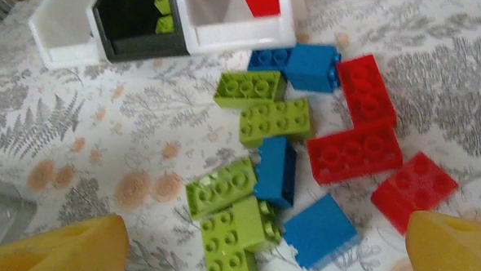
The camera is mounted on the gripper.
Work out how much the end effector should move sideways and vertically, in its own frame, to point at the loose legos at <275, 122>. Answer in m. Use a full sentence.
To line the gripper up with the loose legos at <275, 122> in its own frame, it should move 0.010 m to the right and 0.053 m down.
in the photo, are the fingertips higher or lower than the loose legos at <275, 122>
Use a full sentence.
The fingertips are lower in the photo.
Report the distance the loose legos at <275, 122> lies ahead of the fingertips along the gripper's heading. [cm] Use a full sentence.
The approach depth from the fingertips to the loose legos at <275, 122> is about 17.1 cm.
